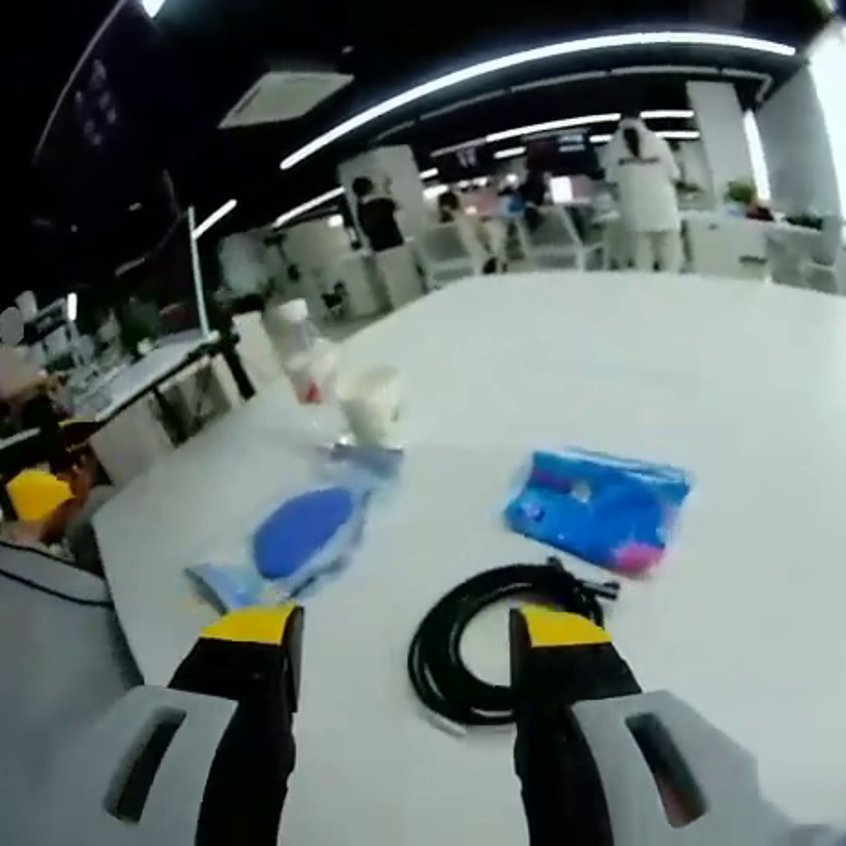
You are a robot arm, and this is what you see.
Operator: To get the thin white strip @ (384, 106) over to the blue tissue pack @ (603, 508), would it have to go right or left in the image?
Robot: right
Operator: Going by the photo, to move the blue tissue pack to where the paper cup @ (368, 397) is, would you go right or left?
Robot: left
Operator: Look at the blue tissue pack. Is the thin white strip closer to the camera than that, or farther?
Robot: farther
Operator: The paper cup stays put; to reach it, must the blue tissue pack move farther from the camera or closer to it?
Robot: farther
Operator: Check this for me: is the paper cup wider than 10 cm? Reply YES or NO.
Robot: NO
